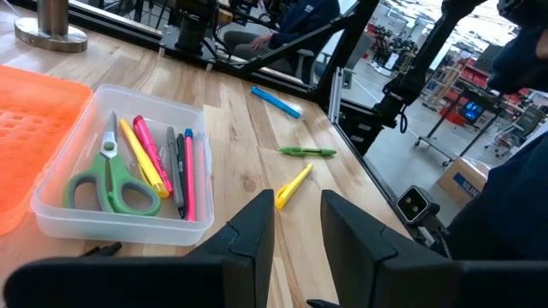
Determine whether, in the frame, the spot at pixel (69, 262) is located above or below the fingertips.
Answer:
below
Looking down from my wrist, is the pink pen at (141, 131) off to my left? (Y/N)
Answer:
Y
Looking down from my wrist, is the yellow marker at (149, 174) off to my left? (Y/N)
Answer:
Y
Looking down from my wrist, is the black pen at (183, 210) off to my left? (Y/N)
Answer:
Y
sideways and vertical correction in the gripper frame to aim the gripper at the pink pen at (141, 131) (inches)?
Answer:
left: 6.9 inches and down: 1.2 inches
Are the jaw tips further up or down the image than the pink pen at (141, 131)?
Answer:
down
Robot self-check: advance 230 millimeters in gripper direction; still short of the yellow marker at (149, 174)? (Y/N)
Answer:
N
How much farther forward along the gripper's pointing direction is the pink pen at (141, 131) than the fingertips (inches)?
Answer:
9.1 inches
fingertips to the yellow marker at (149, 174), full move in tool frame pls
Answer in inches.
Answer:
left: 5.6 inches, down: 2.4 inches and forward: 6.6 inches
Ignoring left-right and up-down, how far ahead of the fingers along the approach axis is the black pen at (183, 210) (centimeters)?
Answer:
14.3 centimeters
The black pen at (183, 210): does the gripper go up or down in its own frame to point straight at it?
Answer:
down
